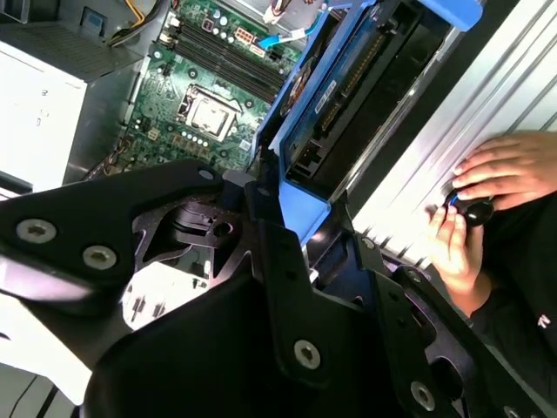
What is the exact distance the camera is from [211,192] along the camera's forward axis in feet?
0.342

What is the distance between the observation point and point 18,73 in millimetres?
270

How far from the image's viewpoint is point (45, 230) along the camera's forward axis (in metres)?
0.065

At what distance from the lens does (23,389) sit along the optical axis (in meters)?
1.190

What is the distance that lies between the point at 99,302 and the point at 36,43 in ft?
1.063

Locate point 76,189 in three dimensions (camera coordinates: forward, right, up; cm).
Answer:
(7.7, -4.6, 0.4)

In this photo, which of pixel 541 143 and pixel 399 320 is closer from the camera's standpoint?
pixel 399 320

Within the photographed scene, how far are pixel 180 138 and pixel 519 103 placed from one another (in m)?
0.449

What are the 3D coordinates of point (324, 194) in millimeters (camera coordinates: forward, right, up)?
(146, 20, 5)

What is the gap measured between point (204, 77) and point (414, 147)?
0.298 metres

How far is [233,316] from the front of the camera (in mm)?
74

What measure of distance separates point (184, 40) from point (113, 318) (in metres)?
0.388

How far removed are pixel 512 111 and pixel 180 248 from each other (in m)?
0.515

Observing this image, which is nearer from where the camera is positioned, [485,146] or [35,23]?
[35,23]

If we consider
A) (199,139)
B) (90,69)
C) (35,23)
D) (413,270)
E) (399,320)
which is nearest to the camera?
(399,320)

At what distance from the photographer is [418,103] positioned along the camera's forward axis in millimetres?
277

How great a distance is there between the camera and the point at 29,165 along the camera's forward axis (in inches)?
12.21

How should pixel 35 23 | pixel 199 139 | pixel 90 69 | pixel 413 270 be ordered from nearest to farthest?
pixel 413 270 → pixel 90 69 → pixel 35 23 → pixel 199 139

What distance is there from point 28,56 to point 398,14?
28.1cm

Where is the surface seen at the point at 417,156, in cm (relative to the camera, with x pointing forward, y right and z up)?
(48.9, 19.9, 7.2)

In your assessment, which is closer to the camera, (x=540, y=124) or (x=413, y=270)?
(x=413, y=270)

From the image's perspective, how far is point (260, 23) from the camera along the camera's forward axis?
386mm

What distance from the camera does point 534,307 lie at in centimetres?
53.1
